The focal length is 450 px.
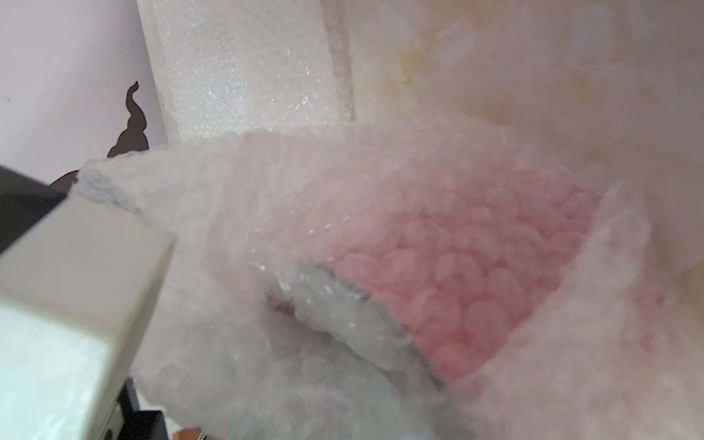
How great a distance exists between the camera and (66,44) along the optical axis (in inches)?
21.26

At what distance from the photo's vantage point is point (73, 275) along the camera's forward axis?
0.063m

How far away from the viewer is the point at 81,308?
0.058 m

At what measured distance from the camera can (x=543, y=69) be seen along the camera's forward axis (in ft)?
0.495

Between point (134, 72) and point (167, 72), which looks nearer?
point (167, 72)

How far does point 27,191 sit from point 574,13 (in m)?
0.147

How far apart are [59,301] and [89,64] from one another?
0.612 m

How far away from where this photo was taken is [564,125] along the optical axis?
15.0 cm

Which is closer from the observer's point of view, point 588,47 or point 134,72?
point 588,47

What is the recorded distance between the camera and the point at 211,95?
0.392 m

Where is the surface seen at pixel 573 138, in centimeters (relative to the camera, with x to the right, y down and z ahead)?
(7.0, -2.4, 14.8)

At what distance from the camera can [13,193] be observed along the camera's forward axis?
0.070m

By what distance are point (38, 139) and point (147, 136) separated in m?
0.127

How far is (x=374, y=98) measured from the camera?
0.222 meters

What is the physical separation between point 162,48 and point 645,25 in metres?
0.484

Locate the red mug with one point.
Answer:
[467,279]

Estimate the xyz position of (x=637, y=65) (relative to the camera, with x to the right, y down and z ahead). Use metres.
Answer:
(0.078, -0.040, 0.129)

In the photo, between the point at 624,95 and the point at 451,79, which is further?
the point at 451,79
